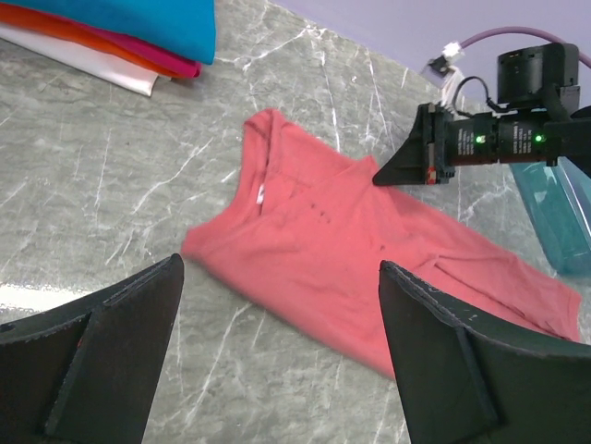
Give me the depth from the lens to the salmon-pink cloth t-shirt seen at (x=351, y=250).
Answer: 454 millimeters.
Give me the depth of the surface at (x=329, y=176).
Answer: 479 millimeters.
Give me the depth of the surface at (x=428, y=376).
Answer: 94 millimeters.
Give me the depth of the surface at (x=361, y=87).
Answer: 592 millimeters.
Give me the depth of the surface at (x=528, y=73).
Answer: 372 millimeters.
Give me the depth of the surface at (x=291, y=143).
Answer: 468 millimeters.
